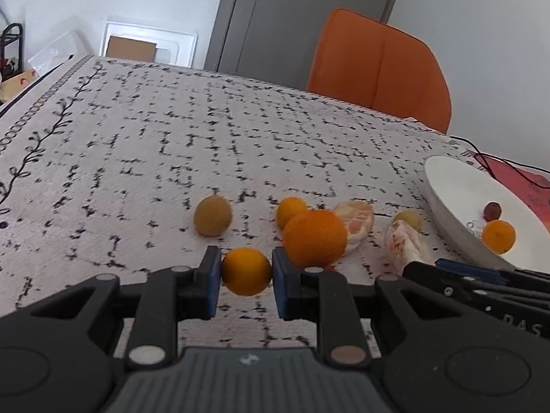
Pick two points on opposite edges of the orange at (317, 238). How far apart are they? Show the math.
Physical size ≈ 4.2 cm
Opposite edges: (283, 241), (347, 236)
Apparent size = √((347 − 283)² + (241 − 236)²) = 64 px
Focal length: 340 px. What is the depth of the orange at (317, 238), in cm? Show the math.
Distance from the camera = focal length × physical size ÷ apparent size = 340 × 4.2 ÷ 64 = 22.3 cm
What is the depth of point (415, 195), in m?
0.350
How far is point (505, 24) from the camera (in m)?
0.885
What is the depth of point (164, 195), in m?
0.241
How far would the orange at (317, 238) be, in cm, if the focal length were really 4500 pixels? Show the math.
Distance from the camera = focal length × physical size ÷ apparent size = 4500 × 4.2 ÷ 64 = 295.3 cm
